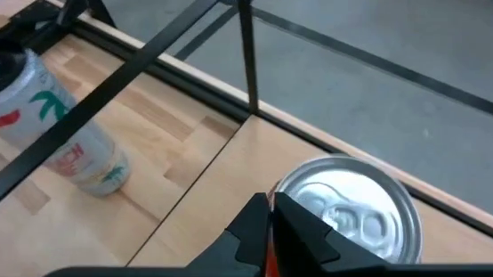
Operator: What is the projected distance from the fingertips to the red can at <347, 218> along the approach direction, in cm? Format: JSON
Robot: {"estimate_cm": 0.6}
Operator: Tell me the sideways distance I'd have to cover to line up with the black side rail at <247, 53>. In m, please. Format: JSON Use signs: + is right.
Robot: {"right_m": -0.011}
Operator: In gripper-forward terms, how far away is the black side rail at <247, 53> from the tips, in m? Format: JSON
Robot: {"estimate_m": 0.135}
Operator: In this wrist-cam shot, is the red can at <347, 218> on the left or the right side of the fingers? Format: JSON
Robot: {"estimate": "right"}
